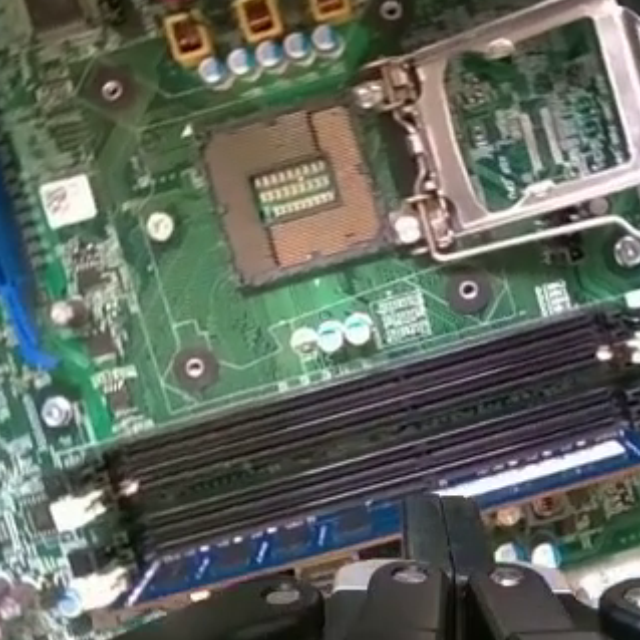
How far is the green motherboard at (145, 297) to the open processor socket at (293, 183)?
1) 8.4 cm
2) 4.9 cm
2
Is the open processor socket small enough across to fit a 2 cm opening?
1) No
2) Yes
1
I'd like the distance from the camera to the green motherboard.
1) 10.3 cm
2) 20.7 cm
2
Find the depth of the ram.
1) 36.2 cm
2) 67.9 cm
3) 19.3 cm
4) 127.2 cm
3
